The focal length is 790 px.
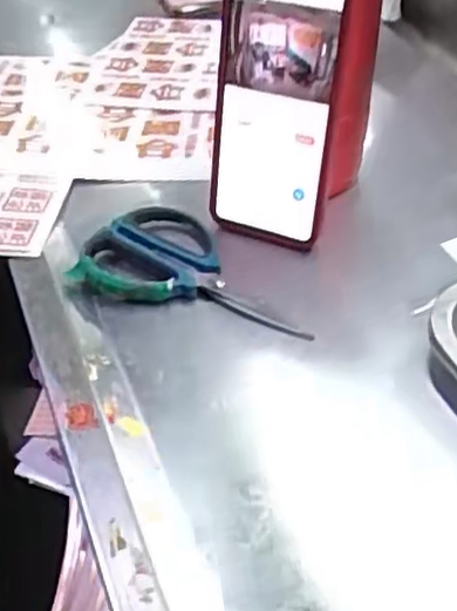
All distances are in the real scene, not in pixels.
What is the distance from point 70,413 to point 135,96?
0.398 meters

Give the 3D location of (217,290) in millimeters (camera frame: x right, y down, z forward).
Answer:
(-7, -9, 502)

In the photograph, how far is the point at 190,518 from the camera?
14.71 inches

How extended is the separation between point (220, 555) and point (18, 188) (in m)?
0.351

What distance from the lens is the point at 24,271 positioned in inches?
20.92

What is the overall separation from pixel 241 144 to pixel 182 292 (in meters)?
0.111

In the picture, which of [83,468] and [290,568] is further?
[83,468]

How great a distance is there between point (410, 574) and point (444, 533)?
2.7 centimetres

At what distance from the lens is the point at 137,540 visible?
1.201 feet

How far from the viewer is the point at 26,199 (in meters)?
0.589

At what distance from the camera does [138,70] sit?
31.09 inches

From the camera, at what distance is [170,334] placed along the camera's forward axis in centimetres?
48.2

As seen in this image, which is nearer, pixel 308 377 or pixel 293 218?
pixel 308 377

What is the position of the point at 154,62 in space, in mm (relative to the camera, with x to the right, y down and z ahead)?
(-74, -240, 799)

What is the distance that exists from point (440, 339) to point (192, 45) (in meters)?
0.501

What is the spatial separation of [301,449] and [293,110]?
0.721 ft

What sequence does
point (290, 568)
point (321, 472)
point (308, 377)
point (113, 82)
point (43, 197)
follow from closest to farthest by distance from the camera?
point (290, 568) → point (321, 472) → point (308, 377) → point (43, 197) → point (113, 82)

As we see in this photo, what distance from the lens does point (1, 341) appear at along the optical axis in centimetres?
115.1

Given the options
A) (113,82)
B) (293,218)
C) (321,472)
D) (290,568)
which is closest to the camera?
(290,568)

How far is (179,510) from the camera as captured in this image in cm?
37.8

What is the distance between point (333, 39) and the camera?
0.478 metres

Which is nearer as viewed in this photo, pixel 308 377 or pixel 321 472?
pixel 321 472

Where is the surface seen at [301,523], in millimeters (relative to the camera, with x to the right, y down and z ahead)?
(36, 107, 381)
